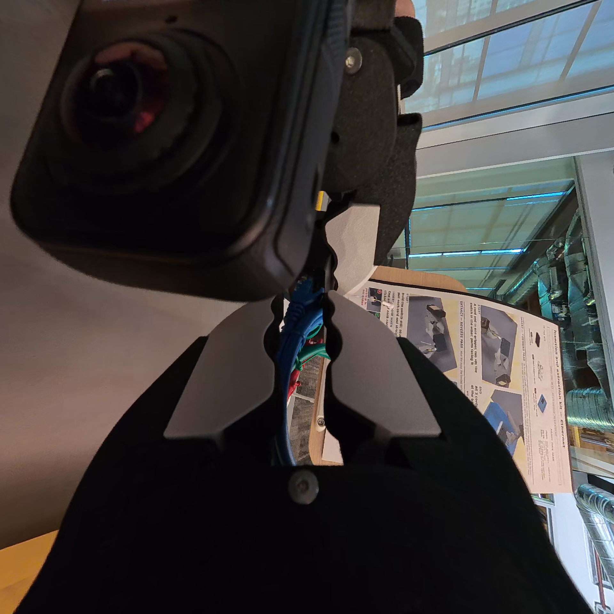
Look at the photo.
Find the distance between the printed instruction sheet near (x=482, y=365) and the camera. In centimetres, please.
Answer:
40.7
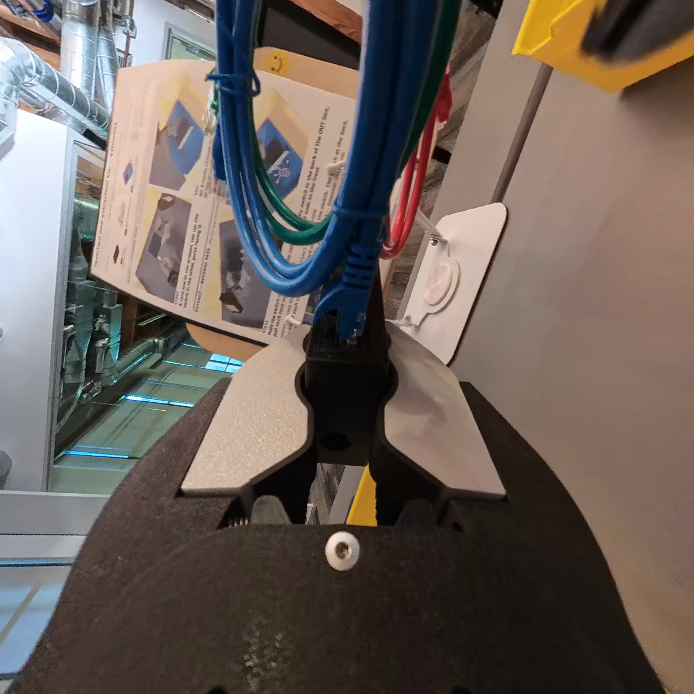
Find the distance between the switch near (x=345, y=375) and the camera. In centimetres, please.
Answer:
8.6
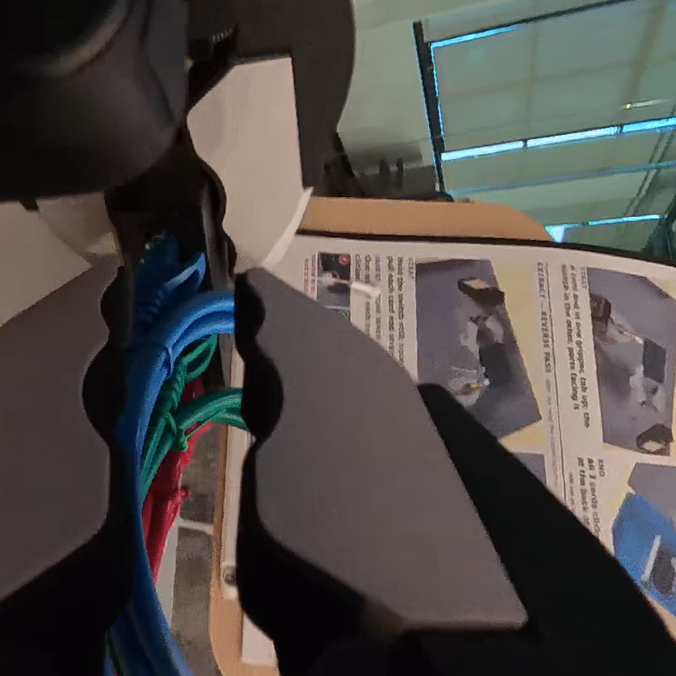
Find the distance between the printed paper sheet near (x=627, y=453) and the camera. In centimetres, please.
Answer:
48.2
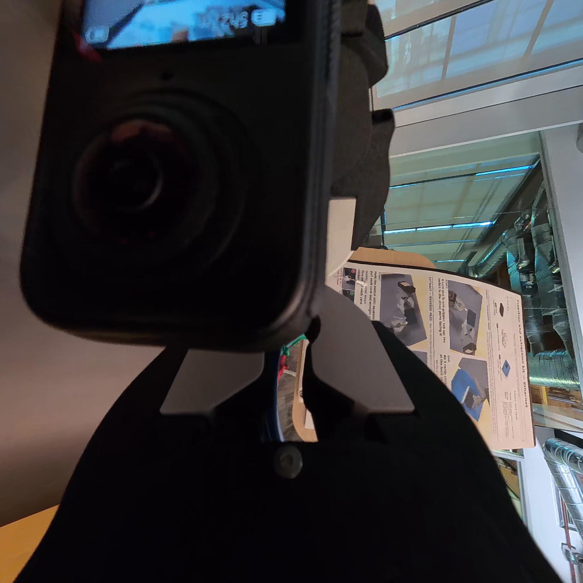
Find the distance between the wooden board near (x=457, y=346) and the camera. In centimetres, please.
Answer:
41.6
